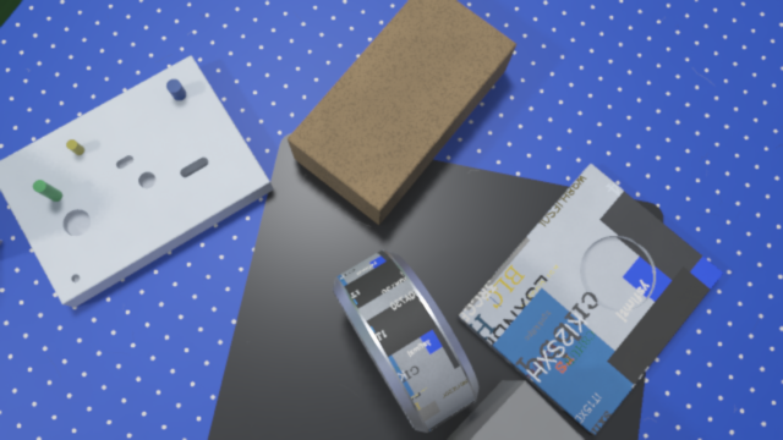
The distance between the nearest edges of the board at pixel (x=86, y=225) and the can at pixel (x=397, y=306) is 7cm.
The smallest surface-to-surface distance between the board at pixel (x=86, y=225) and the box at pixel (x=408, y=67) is 2cm.
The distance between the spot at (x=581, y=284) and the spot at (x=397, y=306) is 13cm.
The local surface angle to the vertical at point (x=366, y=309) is 65°.
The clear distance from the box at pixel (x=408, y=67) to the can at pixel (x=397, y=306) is 2cm.
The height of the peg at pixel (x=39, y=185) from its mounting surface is 2cm.
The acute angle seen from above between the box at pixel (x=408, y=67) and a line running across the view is 52°.
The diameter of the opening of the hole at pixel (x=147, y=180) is 1cm.
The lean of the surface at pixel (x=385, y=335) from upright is 85°.
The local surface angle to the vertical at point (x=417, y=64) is 90°.
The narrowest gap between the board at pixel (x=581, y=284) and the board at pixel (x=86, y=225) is 12cm.
